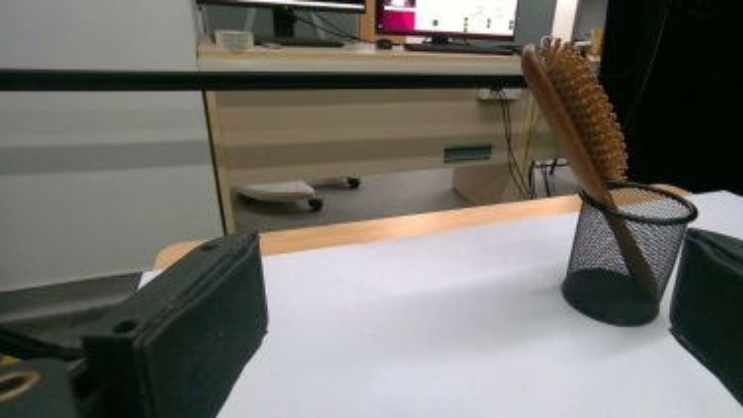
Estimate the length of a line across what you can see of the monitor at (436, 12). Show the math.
Physical span ≈ 60.6 cm
Endpoints: (375, 12), (516, 12)
Span in pixels = 516 - 375 = 141 px
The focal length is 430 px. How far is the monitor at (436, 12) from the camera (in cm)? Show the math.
Distance from the camera = focal length * physical span / span in pixels = 430 * 60.6 / 141 = 184.8 cm
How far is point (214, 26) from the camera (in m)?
1.914
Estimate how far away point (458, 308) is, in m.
0.366
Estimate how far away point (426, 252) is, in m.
0.452
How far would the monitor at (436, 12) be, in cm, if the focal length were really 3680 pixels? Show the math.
Distance from the camera = focal length * physical span / span in pixels = 3680 * 60.6 / 141 = 1581.6 cm
